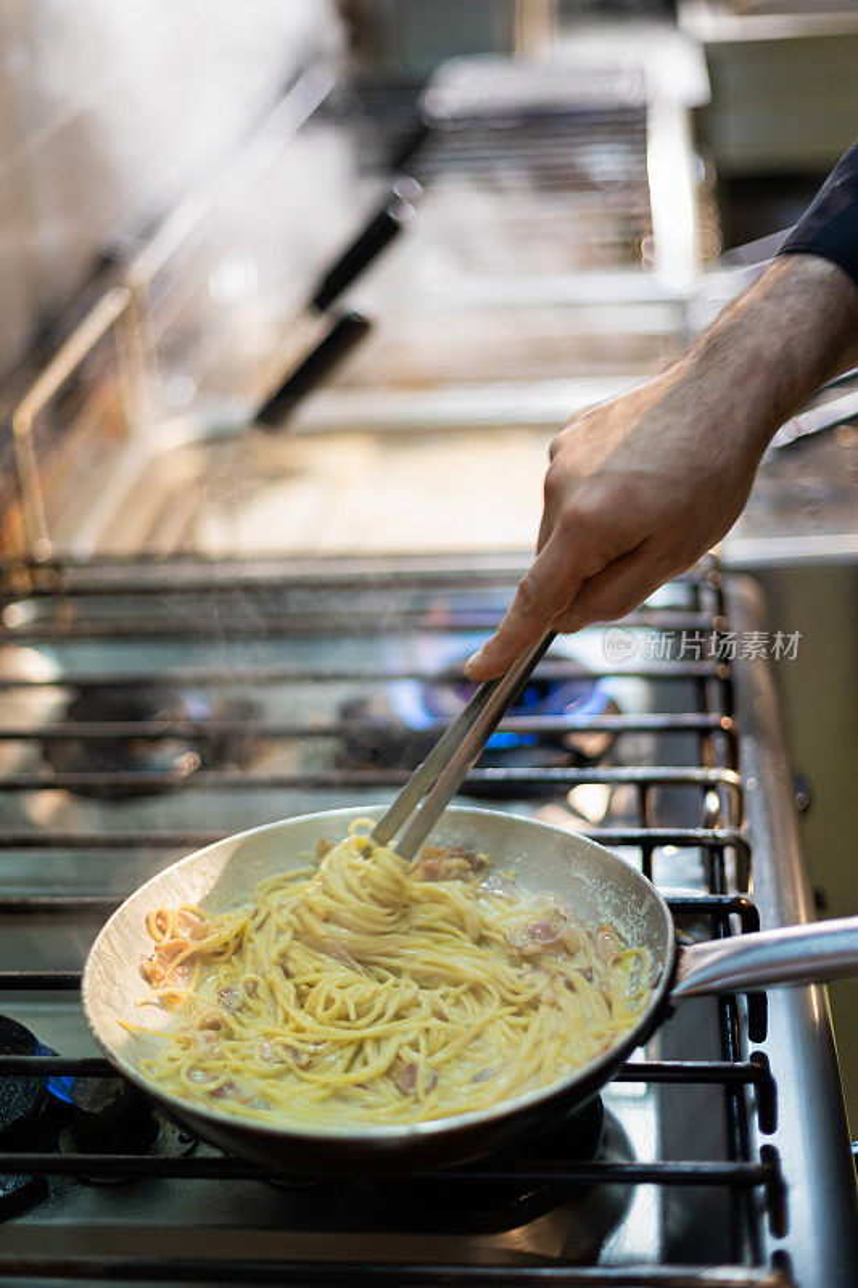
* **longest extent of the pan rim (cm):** 23.2
